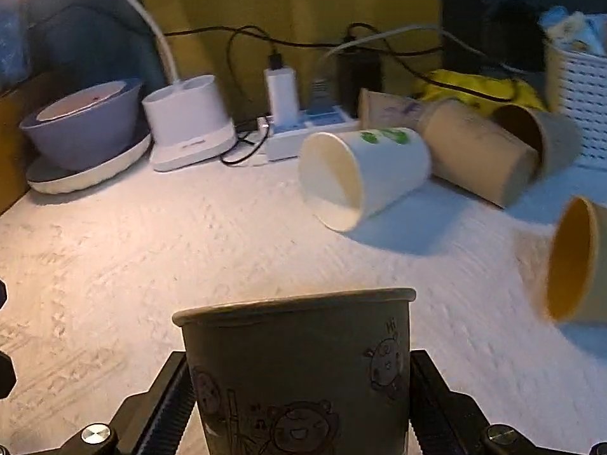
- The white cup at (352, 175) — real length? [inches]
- Around 3.8 inches.
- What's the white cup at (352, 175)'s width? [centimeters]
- Around 5.9 centimeters.
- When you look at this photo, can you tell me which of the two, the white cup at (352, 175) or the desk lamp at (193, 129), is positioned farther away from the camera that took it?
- The desk lamp.
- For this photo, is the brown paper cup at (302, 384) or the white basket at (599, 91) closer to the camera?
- The brown paper cup.
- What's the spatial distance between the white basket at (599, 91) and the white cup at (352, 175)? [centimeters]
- Around 26.3 centimeters.
